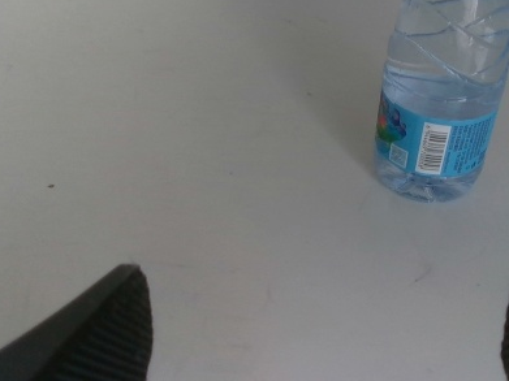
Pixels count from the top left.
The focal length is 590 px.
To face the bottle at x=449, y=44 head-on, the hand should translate 6.5 cm right and 2.2 cm up.
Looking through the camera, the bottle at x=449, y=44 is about 28.0 cm away.
